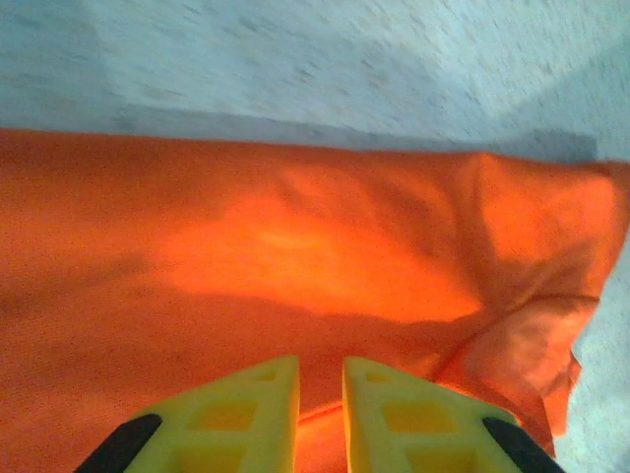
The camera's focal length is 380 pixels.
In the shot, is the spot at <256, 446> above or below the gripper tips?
below

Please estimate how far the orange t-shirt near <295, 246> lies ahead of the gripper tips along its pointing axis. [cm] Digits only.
7.9

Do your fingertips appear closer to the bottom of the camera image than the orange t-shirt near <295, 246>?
yes

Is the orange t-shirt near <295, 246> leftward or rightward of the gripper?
left

